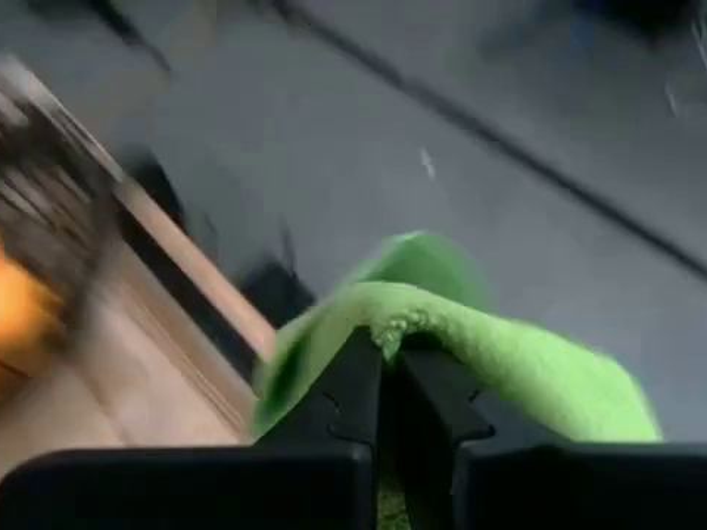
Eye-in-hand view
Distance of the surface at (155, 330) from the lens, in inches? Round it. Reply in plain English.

Relative to the camera, the surface at (155, 330) sits at a depth of 15 inches.

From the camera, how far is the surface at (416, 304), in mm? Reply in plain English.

From where the picture was taken, the surface at (416, 304) is about 96 millimetres away.

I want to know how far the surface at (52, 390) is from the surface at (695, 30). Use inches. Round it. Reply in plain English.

The estimated distance from the surface at (695, 30) to the surface at (52, 390) is 108 inches.

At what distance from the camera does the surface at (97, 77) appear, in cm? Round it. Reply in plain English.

The surface at (97, 77) appears at a camera distance of 186 centimetres.

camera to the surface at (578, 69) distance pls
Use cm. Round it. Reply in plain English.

The range from the camera to the surface at (578, 69) is 200 centimetres.

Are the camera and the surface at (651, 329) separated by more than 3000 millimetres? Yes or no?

No

